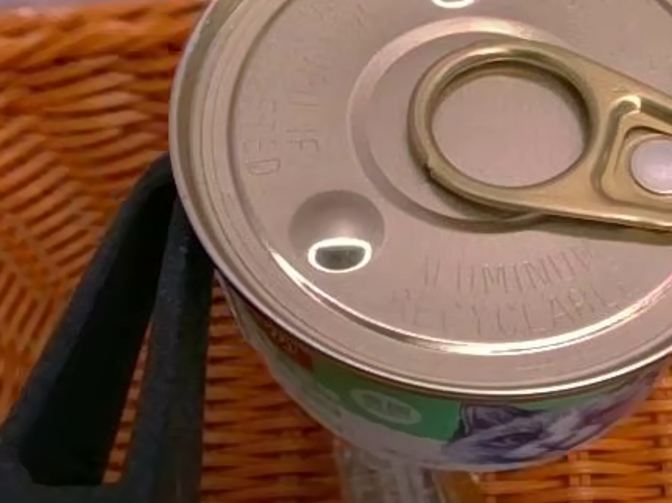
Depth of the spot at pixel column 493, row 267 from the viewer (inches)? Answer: 3.9
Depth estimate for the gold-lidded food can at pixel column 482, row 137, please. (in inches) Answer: 4.1
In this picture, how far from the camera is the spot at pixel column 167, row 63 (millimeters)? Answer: 226
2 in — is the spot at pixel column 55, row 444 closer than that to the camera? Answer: Nope.
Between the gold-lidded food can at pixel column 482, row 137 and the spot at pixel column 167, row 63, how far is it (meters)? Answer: 0.135
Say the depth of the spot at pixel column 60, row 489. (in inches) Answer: 3.3
